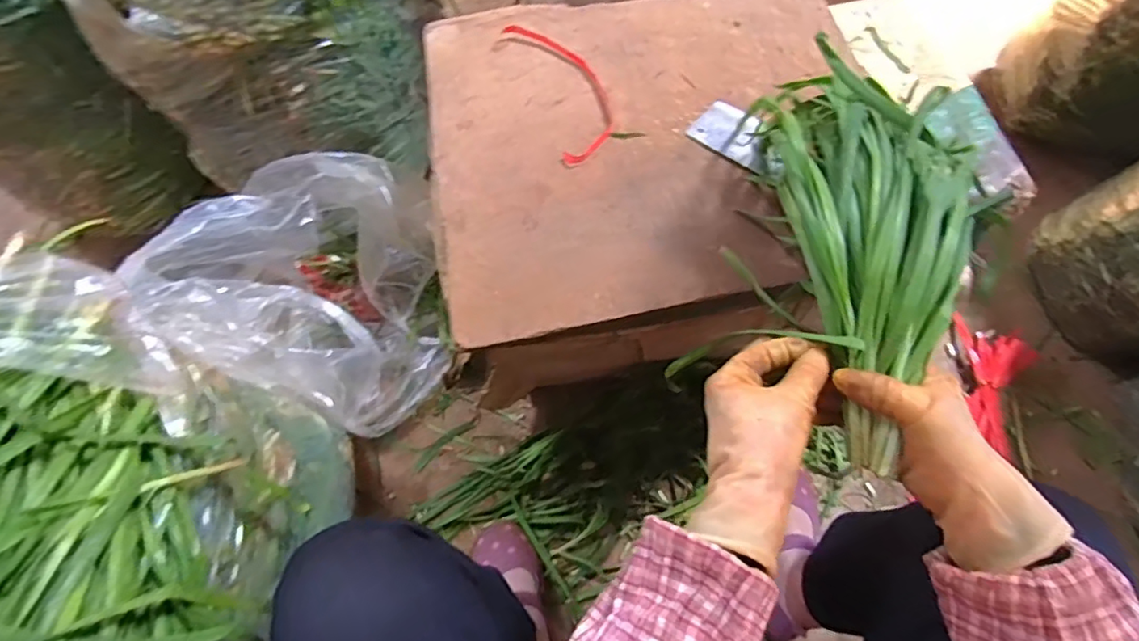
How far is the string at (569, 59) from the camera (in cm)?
71.1
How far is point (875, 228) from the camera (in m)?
0.405
